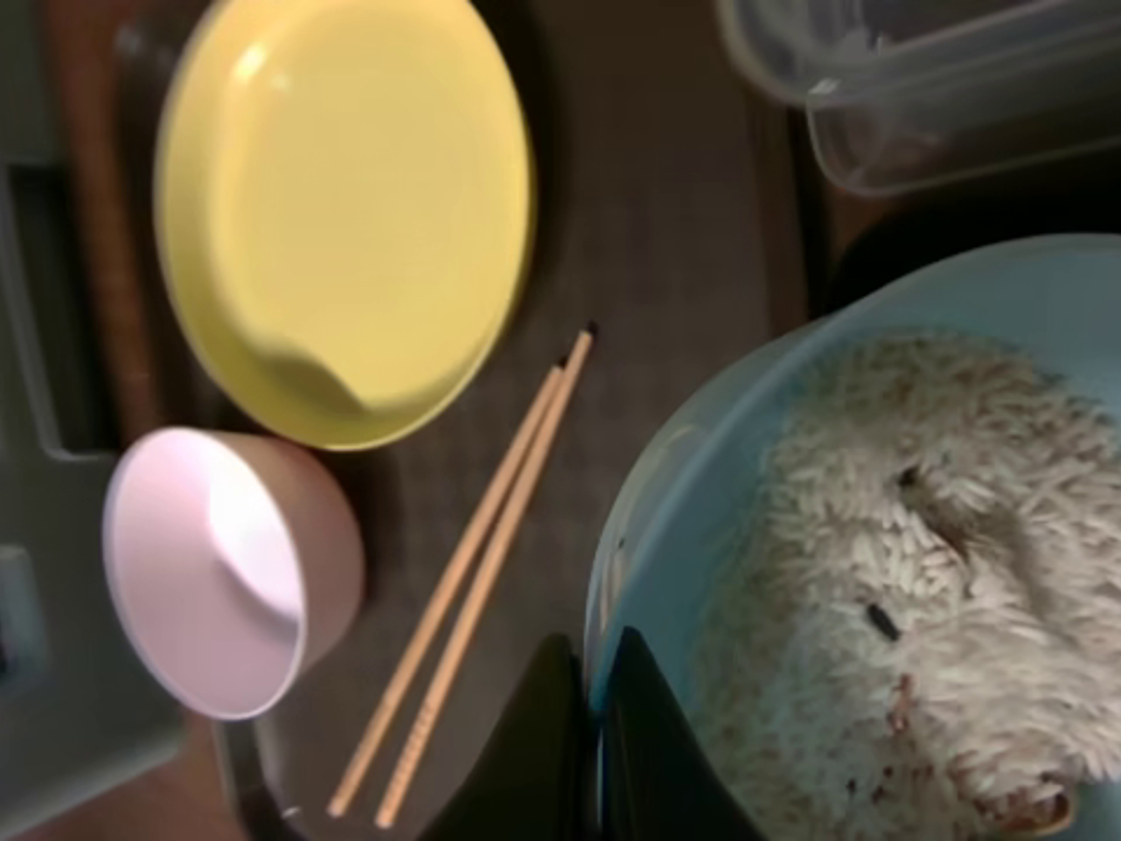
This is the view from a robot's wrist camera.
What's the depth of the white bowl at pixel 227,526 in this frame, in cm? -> Approx. 35.2 cm
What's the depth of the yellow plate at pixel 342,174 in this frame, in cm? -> Approx. 29.9 cm
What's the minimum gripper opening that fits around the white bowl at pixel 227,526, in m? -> Approx. 0.116 m
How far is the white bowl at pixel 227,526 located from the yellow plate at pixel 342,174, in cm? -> Approx. 17.1 cm
